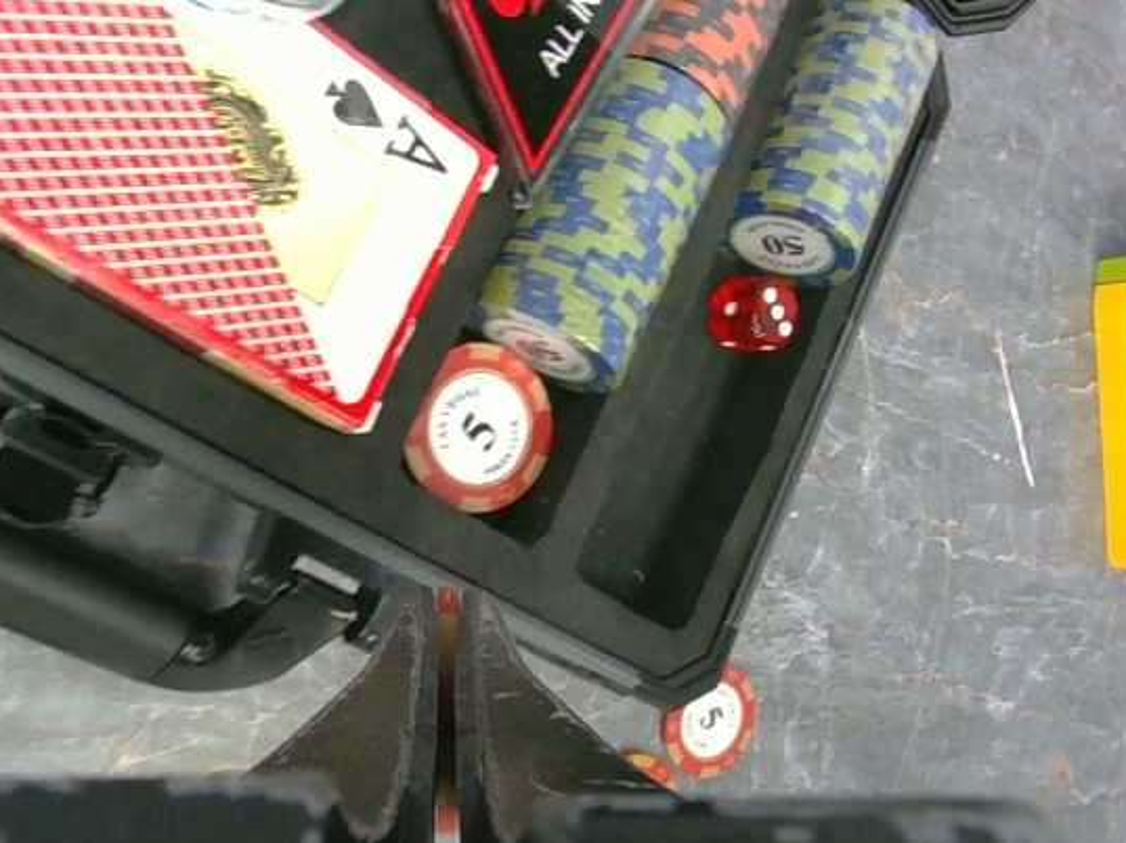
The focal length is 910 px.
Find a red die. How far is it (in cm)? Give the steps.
Location: (753, 315)
Edges: (707, 314), (799, 314)
Span in pixels = 799 - 707 = 92 px
True span ≈ 2.5 cm
Depth = focal length × true span / span in pixels = 910 × 2.5 / 92 = 24.7 cm
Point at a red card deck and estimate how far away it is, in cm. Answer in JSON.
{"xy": [191, 189], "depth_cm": 16.1}
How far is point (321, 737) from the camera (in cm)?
8.8
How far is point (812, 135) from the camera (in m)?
0.23
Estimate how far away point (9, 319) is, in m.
0.16
